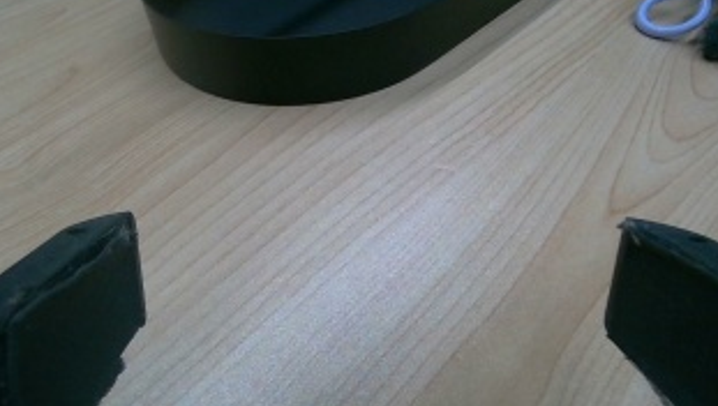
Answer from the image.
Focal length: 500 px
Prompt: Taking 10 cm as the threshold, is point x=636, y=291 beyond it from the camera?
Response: No.

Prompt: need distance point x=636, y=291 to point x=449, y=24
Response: 15.7 cm.

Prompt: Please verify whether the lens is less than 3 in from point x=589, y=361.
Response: No.

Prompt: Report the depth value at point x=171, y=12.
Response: 24.7 cm.

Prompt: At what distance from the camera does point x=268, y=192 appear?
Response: 17.2 cm.

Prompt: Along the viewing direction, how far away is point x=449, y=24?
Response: 21.5 cm.

